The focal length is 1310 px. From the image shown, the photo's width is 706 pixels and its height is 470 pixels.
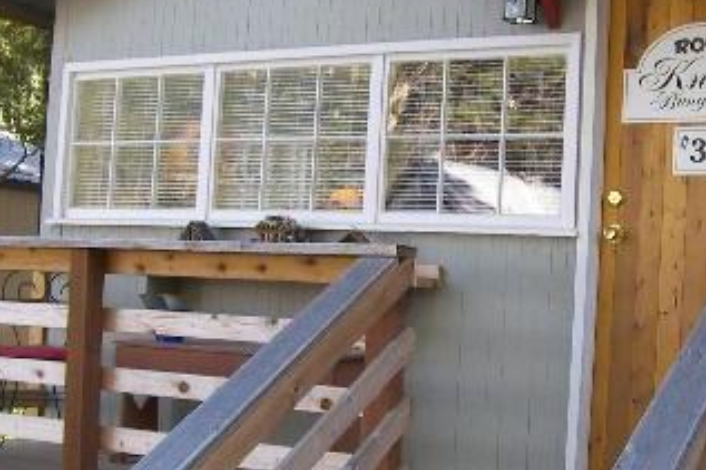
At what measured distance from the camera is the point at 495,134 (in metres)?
5.54

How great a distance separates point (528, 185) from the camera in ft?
17.9

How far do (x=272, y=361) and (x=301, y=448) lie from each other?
0.84ft

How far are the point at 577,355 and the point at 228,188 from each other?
1998 mm

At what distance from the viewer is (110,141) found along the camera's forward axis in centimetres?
675

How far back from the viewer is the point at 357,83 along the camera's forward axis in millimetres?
5972

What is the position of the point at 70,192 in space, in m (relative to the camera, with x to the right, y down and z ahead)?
(-1.44, -0.21, 6.85)

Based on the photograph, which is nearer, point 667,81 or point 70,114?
point 667,81

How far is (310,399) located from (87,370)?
2.84 ft

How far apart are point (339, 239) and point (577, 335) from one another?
1218 millimetres

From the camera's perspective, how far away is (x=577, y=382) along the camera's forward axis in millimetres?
5219

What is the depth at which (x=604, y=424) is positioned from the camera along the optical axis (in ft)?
17.1

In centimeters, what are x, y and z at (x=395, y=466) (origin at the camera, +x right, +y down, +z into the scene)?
(14, 77, 432)

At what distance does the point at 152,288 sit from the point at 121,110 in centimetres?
99

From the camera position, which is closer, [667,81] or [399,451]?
[399,451]

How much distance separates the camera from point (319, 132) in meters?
6.05

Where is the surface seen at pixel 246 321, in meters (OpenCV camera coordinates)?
(-0.40, 0.33, 4.94)

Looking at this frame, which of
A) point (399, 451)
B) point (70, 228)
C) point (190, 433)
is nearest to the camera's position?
point (190, 433)

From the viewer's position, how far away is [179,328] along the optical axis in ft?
16.5

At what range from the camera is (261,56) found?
6.26 metres

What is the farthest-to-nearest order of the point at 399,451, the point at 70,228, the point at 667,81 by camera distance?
the point at 70,228 > the point at 667,81 > the point at 399,451

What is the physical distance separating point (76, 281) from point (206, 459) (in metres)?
2.01
